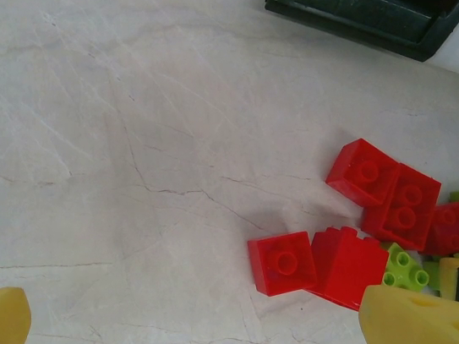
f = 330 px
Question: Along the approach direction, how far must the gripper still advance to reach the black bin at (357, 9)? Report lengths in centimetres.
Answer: about 17 centimetres

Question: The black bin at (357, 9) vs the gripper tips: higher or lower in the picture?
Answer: higher

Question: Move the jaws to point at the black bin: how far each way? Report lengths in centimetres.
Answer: right by 11 centimetres, up by 8 centimetres

